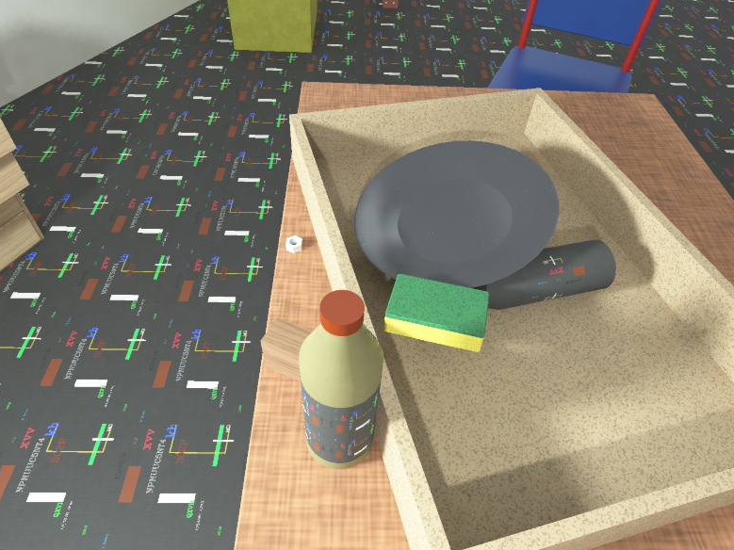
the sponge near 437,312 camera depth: 19.8 inches
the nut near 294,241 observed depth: 26.1 inches
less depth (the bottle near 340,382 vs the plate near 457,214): the bottle
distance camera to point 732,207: 29.8 inches
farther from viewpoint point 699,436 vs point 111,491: point 111,491
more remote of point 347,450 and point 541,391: point 541,391
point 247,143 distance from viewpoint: 88.4 inches
